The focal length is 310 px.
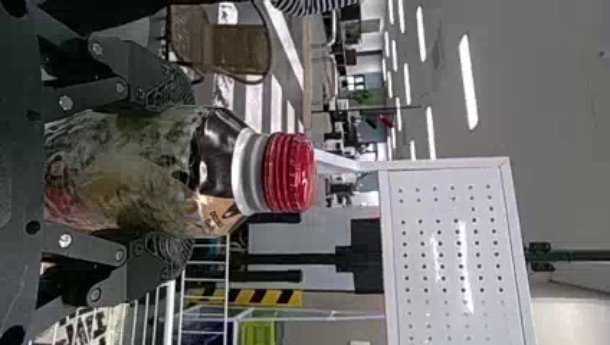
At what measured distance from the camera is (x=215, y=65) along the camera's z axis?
174.7 cm

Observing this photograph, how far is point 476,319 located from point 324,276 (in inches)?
65.15

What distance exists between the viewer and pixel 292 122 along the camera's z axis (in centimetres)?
575.0

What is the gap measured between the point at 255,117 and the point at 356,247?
2.725 m

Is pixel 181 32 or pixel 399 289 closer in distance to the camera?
pixel 399 289

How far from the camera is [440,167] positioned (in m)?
0.468

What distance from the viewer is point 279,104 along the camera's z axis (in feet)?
16.123

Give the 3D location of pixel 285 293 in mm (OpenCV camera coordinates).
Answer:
(-129, 812, 2055)

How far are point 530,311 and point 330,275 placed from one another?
166.0 centimetres

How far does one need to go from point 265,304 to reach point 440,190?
1784mm

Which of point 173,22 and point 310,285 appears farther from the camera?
point 310,285

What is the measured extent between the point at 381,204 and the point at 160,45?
1.990 meters

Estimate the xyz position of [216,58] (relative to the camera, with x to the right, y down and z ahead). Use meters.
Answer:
(-0.505, -0.646, 1.771)

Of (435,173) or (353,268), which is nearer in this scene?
(435,173)

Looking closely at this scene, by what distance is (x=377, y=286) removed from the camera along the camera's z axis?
135.5 cm

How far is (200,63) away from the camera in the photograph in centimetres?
160.5

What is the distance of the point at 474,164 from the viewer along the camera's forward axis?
0.461 m

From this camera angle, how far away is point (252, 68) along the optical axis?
69.41 inches

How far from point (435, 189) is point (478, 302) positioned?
16.5 cm

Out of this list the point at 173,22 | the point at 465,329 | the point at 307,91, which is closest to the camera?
the point at 465,329

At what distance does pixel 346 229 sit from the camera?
1.982 metres

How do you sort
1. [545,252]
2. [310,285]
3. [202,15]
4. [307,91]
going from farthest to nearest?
[307,91] → [310,285] → [202,15] → [545,252]

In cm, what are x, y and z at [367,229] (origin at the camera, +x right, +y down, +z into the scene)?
(28.7, 26.7, 143.3)
